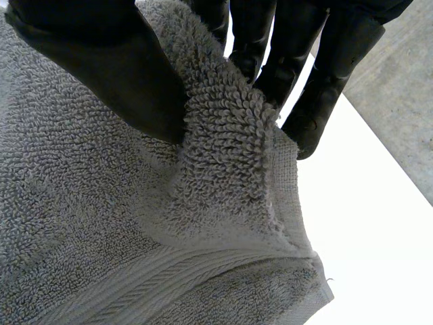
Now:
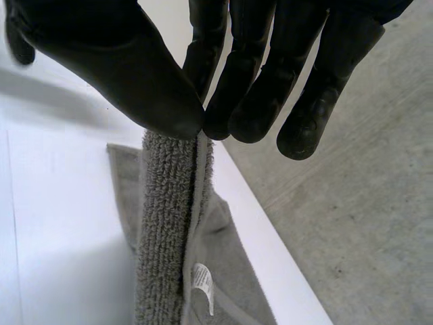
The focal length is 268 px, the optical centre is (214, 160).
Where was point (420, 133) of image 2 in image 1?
out of view
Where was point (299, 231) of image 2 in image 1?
[386, 109]
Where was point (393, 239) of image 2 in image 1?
out of view
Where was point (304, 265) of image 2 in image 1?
[390, 142]
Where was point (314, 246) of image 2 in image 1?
[405, 121]
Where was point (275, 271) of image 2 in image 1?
[360, 146]
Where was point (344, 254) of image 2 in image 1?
out of view
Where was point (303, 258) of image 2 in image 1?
[390, 136]
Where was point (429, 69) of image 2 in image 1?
out of view
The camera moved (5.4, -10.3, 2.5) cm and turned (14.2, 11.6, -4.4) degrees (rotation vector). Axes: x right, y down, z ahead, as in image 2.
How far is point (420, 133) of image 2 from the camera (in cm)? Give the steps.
Same point in image 1: out of view, so can't triangulate
Depth ≈ 50.8 cm
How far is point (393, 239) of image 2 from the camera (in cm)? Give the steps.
Same point in image 1: out of view, so can't triangulate
Depth ≈ 51.5 cm
